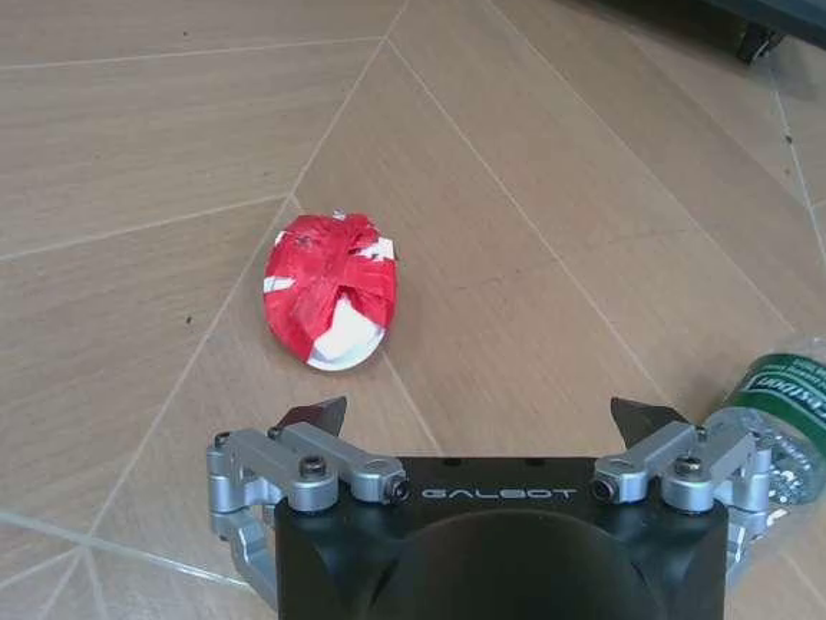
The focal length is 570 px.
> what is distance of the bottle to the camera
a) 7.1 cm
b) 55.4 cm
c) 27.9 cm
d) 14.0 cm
c)
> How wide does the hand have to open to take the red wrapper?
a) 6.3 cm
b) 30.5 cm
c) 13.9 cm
a)
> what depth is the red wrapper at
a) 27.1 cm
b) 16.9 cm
a)
